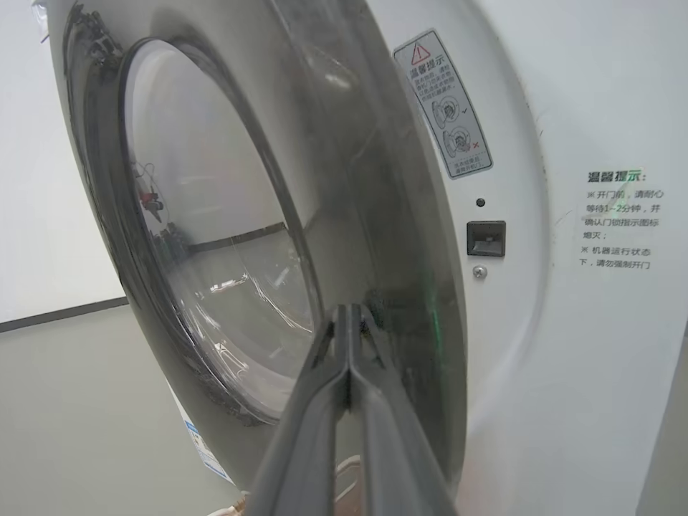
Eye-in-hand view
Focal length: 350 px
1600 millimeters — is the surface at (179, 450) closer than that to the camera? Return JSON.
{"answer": true}
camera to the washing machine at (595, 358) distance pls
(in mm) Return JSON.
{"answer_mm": 195}
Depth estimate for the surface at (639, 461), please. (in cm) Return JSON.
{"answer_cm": 19}
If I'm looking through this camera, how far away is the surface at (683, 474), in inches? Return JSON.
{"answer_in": 18}
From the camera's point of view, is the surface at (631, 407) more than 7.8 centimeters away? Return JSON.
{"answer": true}
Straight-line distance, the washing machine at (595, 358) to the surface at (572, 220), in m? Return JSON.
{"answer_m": 0.08}
